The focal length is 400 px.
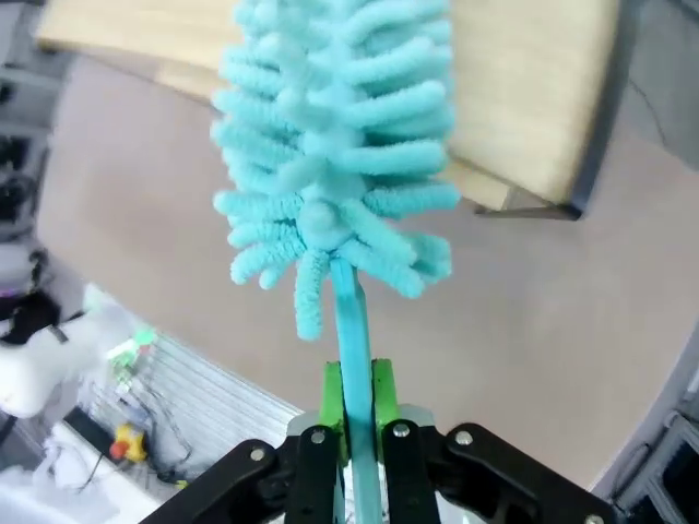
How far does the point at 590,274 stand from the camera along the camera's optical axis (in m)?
0.463

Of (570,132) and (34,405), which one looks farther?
(34,405)

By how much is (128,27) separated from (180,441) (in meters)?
0.900

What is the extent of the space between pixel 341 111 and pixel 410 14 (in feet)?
0.129

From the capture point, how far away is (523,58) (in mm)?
154

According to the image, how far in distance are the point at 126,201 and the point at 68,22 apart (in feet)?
1.445

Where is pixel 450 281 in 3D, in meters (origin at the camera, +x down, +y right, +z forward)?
(0.015, 0.134, 0.509)

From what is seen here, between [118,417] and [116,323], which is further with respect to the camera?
[118,417]

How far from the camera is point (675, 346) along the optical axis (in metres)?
0.440

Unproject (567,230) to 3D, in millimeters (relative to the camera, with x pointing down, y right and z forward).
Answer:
(-51, 287, 463)

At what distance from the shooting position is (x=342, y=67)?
0.107 metres

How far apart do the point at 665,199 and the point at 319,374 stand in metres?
0.573

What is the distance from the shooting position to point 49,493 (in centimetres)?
65.4

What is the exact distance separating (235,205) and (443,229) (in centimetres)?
41.4

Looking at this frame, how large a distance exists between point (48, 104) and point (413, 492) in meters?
2.671

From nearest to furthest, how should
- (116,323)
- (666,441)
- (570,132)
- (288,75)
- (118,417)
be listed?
(288,75) < (570,132) < (116,323) < (118,417) < (666,441)

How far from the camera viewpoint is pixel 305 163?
0.108 meters

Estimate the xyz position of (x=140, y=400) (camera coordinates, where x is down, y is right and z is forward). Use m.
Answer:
(0.319, -0.511, 0.836)

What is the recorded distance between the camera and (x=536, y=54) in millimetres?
152

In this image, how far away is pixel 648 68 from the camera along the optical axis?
91.1cm

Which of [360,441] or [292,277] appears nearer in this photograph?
[360,441]

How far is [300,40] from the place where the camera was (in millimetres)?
106

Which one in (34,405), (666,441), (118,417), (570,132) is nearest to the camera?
(570,132)
